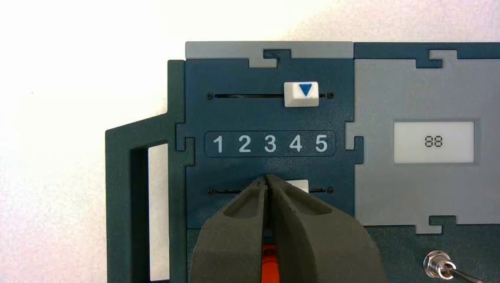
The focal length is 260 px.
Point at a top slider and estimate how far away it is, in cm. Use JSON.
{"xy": [301, 94], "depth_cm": 13.7}
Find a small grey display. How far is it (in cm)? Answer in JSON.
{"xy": [434, 142], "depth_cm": 15.4}
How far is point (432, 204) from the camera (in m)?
0.154
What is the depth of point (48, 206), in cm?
23.7
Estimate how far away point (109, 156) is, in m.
0.152
